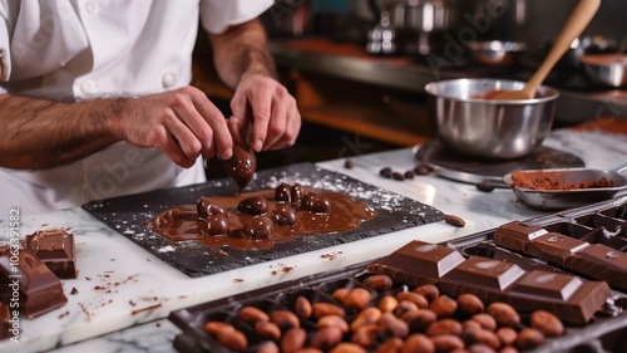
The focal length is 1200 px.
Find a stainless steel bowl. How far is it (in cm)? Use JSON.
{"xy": [489, 117], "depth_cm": 163.0}
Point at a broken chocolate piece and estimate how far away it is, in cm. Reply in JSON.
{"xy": [55, 251], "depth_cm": 120.8}
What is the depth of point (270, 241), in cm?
131.7
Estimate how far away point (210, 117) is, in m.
1.368
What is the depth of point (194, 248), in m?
1.296
